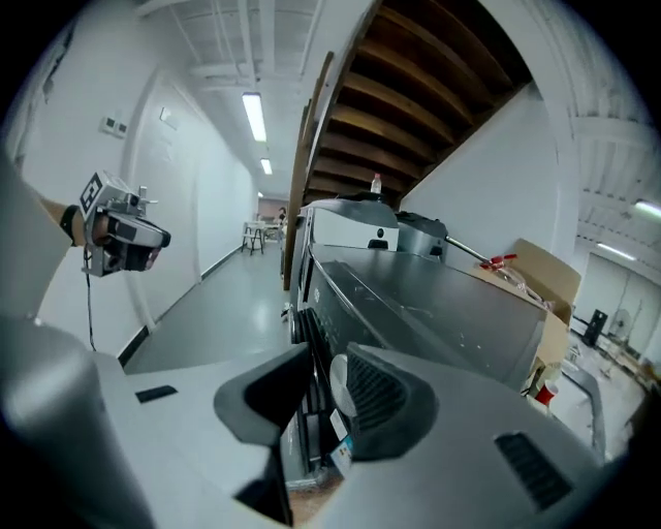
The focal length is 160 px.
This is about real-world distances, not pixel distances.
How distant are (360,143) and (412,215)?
0.82 metres

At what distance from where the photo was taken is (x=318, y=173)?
4.836 ft

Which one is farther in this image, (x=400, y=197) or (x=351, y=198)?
(x=400, y=197)

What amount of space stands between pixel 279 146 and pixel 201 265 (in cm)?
268.6

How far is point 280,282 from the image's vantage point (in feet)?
7.16

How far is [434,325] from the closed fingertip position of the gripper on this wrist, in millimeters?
125

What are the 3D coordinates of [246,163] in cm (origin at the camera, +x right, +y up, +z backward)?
(-195.1, 235.8, -294.0)

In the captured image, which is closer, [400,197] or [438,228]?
[438,228]

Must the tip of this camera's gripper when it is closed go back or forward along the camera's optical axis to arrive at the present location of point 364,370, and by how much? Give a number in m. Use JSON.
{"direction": "back", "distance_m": 0.025}

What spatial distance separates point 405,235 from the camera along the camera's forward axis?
1.11 metres

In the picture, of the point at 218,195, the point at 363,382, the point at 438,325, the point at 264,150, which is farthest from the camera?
the point at 264,150

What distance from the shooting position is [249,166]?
124.49 inches

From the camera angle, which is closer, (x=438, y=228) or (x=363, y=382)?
(x=363, y=382)

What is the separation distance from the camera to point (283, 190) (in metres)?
3.88

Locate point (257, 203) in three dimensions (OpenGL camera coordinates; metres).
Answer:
(-2.008, 1.730, -3.851)

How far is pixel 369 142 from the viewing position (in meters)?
1.21

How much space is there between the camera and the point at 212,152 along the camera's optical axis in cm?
153.2

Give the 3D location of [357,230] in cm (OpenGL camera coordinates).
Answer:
(13.3, 17.8, -76.4)

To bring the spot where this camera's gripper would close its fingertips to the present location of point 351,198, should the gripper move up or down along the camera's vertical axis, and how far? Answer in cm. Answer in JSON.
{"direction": "up", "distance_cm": 44.0}

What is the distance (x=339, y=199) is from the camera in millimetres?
802

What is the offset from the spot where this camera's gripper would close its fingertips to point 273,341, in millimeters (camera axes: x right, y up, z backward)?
(-453, -541, -1017)

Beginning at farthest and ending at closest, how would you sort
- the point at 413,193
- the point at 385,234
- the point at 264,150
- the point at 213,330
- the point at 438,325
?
the point at 264,150, the point at 413,193, the point at 213,330, the point at 385,234, the point at 438,325

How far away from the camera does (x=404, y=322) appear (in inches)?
5.84

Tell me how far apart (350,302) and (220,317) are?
155.0cm

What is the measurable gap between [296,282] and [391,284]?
0.93 m

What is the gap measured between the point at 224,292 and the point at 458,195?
2708 millimetres

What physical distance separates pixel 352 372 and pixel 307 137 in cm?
195.9
